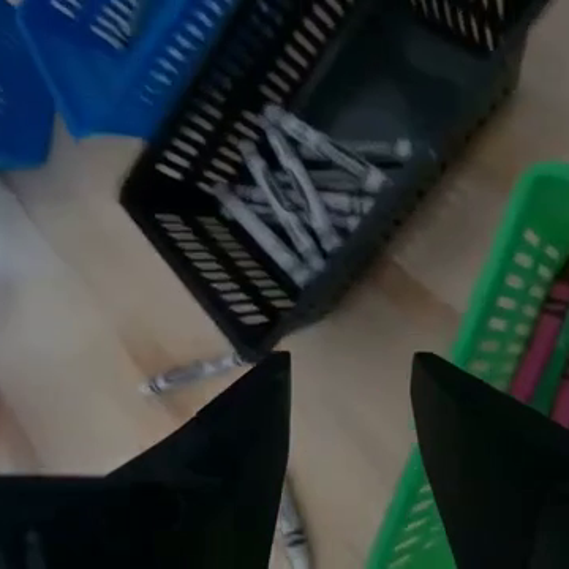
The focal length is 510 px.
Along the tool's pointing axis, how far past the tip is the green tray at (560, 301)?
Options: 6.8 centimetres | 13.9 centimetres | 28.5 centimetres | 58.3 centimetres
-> 6.8 centimetres
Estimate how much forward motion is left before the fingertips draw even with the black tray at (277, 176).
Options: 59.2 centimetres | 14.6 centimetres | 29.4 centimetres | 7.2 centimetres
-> 14.6 centimetres
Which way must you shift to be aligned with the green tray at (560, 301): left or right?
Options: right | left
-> right
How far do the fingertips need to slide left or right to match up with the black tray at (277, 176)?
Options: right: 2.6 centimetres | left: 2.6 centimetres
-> left: 2.6 centimetres
